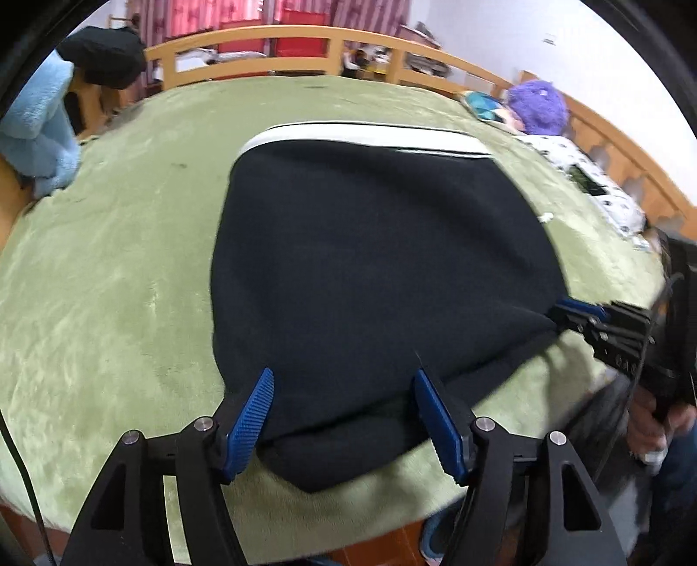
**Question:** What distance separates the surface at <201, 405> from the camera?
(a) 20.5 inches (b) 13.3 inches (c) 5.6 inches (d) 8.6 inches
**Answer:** c

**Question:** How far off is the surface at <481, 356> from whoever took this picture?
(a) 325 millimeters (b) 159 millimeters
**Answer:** b

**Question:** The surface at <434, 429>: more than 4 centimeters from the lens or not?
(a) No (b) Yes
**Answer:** b

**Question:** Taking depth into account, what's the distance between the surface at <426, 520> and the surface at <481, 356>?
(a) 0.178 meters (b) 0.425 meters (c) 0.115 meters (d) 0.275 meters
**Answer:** c

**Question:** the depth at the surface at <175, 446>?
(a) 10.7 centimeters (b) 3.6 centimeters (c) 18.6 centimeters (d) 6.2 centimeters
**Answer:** d

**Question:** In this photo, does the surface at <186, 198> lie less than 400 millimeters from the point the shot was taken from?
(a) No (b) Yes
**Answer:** b

